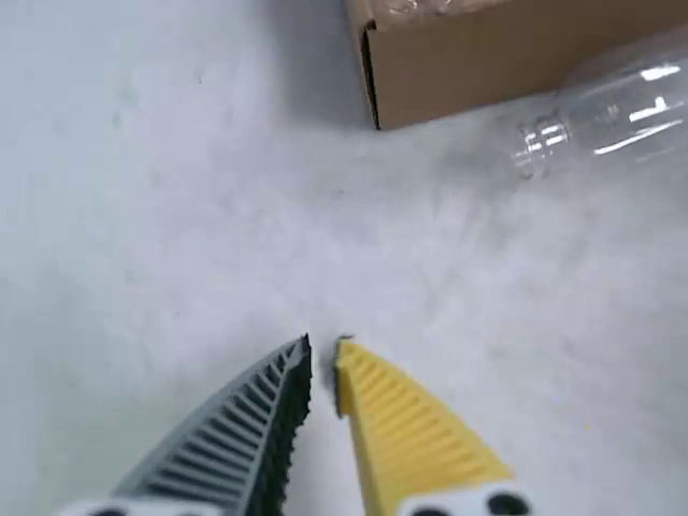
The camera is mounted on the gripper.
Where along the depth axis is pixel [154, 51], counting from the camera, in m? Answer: Roughly 0.21 m.
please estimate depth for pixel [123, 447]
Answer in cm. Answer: Looks like 16 cm.
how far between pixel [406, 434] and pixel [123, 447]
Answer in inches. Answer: I get 4 in.
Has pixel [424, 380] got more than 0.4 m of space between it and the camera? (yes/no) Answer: no
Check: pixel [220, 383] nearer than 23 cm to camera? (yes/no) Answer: yes
